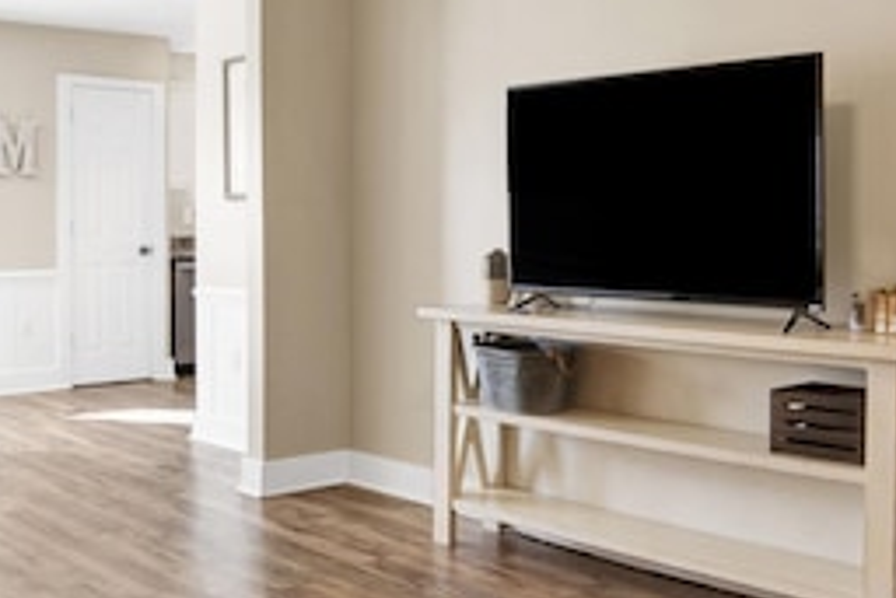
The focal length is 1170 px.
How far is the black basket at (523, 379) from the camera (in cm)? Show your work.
Endpoints: (476, 374), (572, 374)
Physical size ~ 33.3 cm
Size in pixels = 572 - 476 = 96 px
Depth = focal length * physical size / size in pixels = 1170 * 33.3 / 96 = 405.8 cm
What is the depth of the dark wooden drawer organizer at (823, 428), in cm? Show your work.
Endpoints: (768, 423), (865, 423)
Physical size ~ 26.8 cm
Size in pixels = 865 - 768 = 97 px
Depth = focal length * physical size / size in pixels = 1170 * 26.8 / 97 = 323.3 cm
